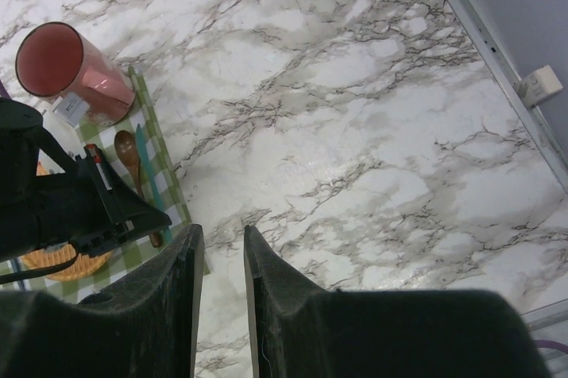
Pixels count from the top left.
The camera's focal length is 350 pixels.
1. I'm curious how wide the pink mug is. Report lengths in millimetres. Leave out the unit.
79
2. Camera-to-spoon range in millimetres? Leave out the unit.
458
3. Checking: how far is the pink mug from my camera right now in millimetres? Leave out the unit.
370
